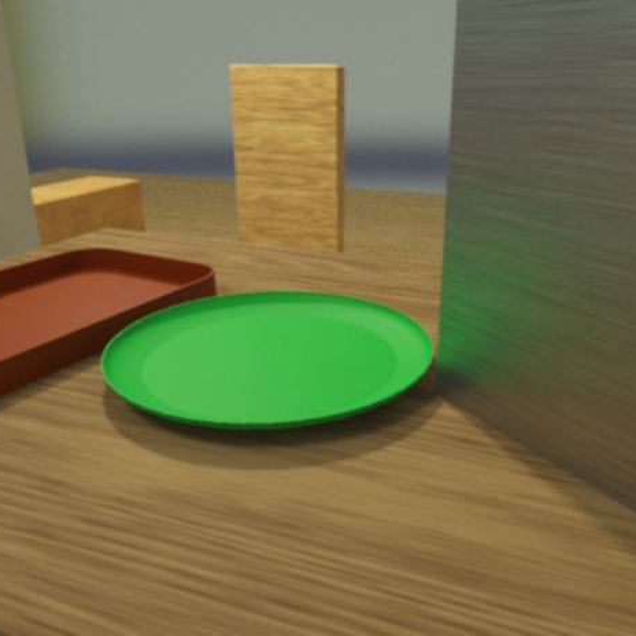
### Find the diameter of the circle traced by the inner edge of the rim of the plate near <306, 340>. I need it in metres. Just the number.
0.215

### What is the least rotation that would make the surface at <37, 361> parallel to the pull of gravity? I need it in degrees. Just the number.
0

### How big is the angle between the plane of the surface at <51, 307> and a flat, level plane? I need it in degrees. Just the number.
0

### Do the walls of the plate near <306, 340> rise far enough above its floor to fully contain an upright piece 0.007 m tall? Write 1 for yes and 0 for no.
1

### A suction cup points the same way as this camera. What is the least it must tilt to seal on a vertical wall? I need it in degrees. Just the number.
21

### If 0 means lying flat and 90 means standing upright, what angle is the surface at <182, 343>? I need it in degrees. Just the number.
0

